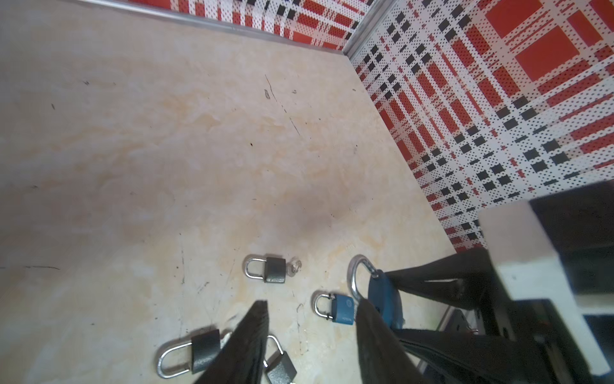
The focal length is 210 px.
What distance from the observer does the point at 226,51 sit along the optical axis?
0.428 m

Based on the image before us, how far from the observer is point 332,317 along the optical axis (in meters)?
0.330

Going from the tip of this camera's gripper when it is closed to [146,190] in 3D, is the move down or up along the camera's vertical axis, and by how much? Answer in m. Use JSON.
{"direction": "up", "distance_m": 0.051}

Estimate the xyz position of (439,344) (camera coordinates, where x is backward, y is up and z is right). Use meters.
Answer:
(-0.139, -0.093, 0.083)

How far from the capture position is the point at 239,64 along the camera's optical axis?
0.435 meters

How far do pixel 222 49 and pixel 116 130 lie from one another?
25.1 cm

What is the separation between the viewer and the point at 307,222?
1.232 feet

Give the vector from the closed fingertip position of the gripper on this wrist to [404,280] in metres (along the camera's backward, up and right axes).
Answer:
(-0.082, -0.018, 0.076)

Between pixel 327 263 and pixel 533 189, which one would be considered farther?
pixel 533 189

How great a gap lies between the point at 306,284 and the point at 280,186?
154 mm

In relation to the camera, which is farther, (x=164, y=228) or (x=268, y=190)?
(x=268, y=190)

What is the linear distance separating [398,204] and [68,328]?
565 millimetres

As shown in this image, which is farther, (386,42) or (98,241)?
(386,42)

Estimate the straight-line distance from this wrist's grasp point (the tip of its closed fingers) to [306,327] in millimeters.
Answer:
251

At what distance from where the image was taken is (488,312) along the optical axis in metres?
0.162

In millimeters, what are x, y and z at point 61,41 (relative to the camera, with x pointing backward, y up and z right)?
(-281, 181, -326)

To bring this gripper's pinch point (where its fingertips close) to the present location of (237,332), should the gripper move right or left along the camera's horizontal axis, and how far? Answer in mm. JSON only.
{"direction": "left", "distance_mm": 24}

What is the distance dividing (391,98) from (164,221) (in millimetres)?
694

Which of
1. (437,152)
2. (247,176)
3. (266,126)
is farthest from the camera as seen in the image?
(437,152)

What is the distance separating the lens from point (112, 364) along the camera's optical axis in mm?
201

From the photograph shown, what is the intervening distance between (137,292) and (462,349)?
0.294m

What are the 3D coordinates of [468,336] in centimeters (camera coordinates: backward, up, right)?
(-13.3, -8.5, 9.7)

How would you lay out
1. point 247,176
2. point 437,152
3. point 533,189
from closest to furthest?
point 247,176
point 533,189
point 437,152

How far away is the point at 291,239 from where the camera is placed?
0.348 metres

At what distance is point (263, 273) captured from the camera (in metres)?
0.305

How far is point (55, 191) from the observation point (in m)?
0.225

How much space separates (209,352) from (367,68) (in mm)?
801
